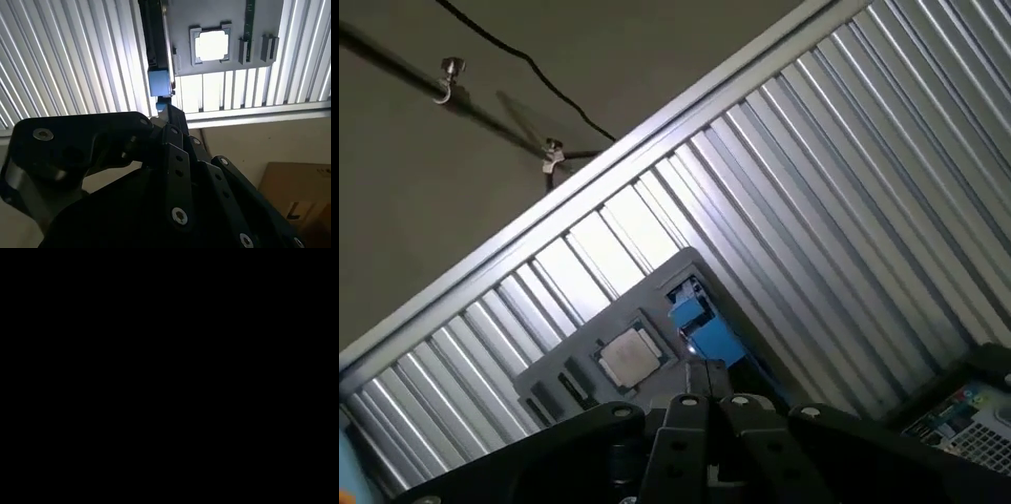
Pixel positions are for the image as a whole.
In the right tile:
### Hey, how wide's the small square chip near (628,356)? Answer in a sentence.
Width-wise, the small square chip near (628,356) comes in at 0.042 meters.

